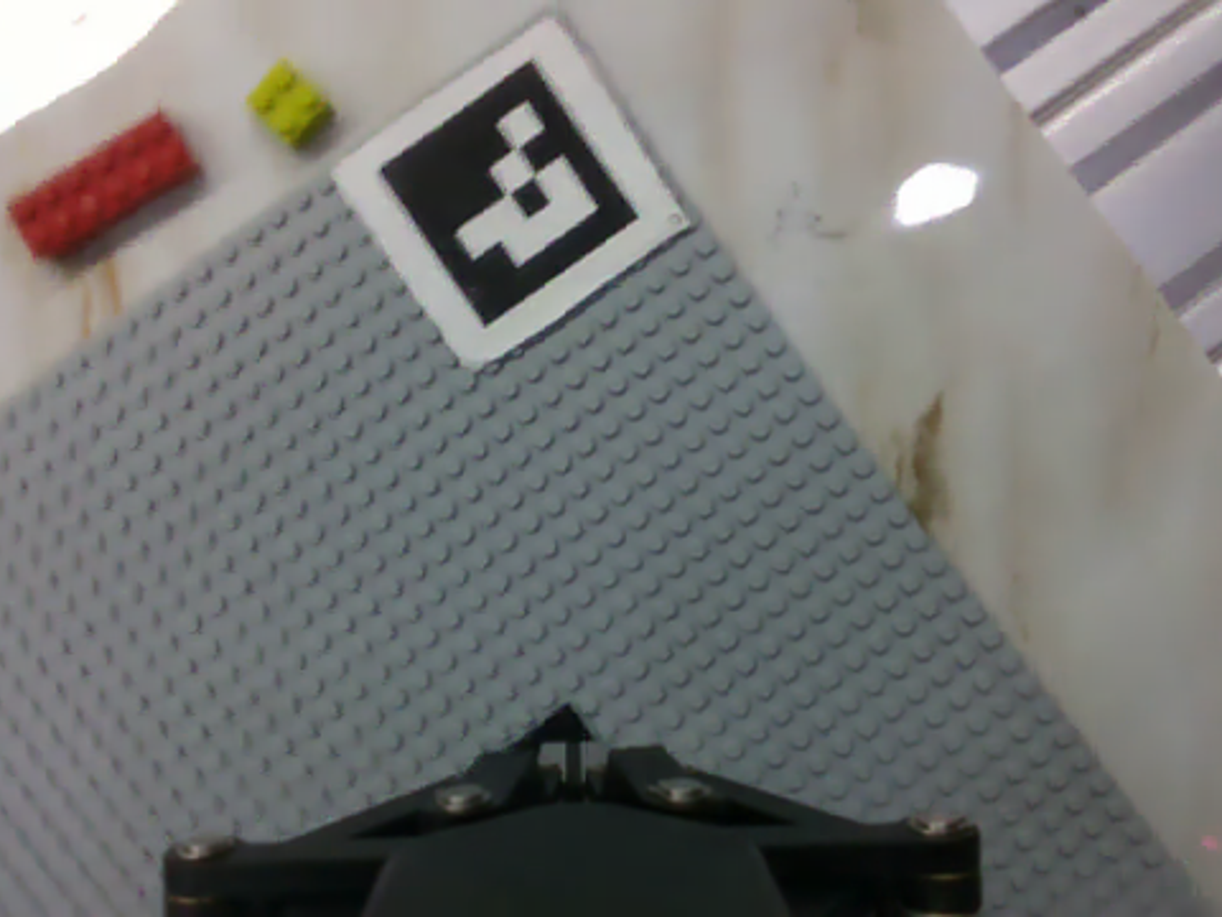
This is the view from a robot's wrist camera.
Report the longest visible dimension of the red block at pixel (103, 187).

approx. 51 mm

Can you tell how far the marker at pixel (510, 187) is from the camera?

approx. 303 mm

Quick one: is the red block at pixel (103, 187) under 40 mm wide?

yes

